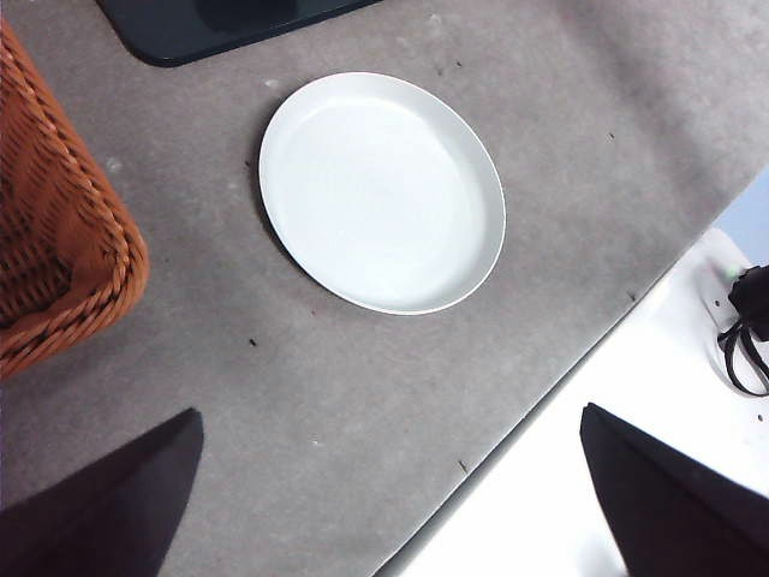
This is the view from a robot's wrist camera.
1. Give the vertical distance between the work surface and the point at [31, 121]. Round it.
6 centimeters.
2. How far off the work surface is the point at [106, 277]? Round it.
6 centimeters.
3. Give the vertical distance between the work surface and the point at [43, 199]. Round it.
3 centimeters.
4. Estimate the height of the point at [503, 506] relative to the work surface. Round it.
0 centimeters.
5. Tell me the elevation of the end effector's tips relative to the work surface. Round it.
22 centimeters.
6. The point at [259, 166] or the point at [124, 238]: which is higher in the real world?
The point at [124, 238].
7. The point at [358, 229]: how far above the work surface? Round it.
0 centimeters.
